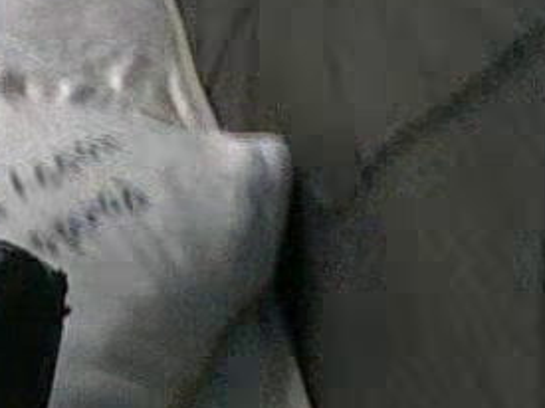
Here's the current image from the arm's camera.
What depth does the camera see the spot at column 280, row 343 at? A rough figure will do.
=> ~0.56 meters
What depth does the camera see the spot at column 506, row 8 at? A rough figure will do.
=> ~0.30 meters
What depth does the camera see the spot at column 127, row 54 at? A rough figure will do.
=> ~0.89 meters
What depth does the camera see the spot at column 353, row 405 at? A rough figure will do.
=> ~0.45 meters
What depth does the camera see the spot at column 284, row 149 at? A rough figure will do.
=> ~0.54 meters
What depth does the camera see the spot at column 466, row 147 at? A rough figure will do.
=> ~0.32 meters
